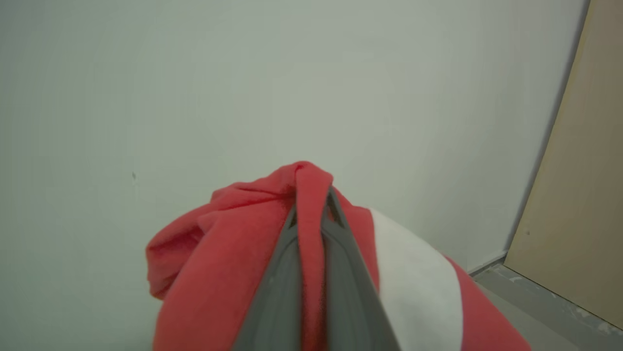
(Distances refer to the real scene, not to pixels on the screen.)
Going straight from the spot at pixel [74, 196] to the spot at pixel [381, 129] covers 58 cm.
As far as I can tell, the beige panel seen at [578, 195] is 84 cm from the camera.
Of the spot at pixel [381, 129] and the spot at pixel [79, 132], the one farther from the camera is the spot at pixel [381, 129].
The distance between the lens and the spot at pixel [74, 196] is 33 cm.
